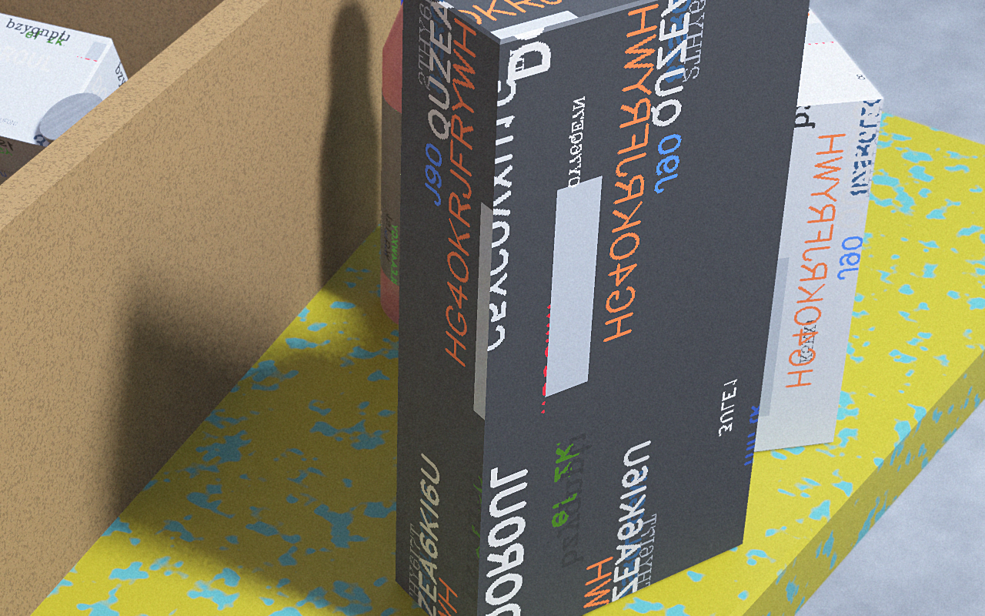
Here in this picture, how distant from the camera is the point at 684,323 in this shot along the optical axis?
0.575 meters

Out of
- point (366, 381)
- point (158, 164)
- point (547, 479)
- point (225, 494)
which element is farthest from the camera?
point (366, 381)

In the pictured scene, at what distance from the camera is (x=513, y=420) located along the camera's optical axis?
0.554 metres

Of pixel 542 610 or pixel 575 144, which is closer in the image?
pixel 575 144

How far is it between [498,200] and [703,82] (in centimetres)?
6.1

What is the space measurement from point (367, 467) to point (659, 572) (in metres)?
0.098

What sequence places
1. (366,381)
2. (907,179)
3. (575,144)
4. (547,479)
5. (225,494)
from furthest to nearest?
(907,179), (366,381), (225,494), (547,479), (575,144)

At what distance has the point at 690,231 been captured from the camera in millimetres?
559

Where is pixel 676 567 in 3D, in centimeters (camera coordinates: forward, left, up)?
(62.4, -5.2, -7.3)

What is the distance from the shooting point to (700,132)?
543 mm

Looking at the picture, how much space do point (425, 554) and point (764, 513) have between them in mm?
112

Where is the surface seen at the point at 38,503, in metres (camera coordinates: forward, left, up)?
(0.592, 0.121, -0.052)

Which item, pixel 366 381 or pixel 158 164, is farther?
pixel 366 381

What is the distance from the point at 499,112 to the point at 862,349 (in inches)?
10.21

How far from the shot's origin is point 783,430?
2.207 feet

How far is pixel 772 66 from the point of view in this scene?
0.547 m

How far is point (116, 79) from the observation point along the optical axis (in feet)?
2.313

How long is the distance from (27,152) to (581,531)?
21.8cm

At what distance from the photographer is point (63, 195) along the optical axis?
565 millimetres

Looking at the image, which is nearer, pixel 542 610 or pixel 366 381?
pixel 542 610

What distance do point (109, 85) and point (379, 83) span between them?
95mm

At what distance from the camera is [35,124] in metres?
0.681

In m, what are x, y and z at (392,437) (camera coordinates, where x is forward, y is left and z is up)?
(0.676, 0.031, -0.039)
